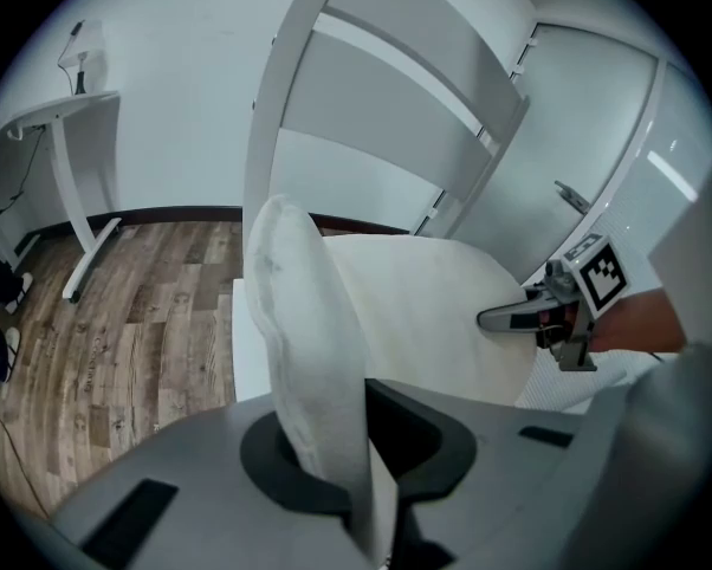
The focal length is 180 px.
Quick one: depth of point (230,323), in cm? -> approx. 58.5 centimeters
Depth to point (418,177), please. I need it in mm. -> approx. 1225 millimeters
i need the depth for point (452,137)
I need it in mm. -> approx. 192 millimeters
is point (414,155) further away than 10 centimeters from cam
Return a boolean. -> true
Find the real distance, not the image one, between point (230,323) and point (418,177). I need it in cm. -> approx. 150.4 centimeters
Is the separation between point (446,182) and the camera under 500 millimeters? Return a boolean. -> true
